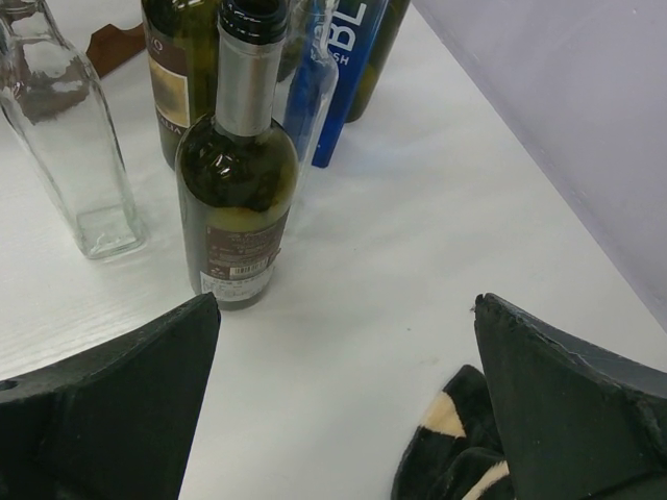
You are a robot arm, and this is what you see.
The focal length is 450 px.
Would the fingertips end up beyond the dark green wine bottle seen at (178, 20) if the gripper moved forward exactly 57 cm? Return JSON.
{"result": true}
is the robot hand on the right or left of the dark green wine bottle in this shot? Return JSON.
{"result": "right"}
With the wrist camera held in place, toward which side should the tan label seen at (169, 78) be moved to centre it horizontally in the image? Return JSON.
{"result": "right"}
